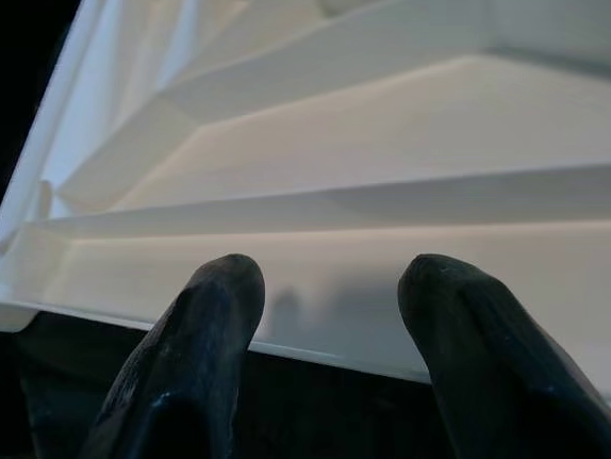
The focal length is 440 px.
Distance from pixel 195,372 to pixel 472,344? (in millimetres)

Around 44 mm.

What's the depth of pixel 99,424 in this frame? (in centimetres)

Maybe 5.8 cm.

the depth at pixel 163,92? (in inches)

It's 8.8 in away.

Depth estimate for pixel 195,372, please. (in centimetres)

The camera is 6.2 cm from pixel 195,372.

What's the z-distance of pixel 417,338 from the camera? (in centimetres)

Looks like 9.6 cm.

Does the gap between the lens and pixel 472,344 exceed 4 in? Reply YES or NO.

NO

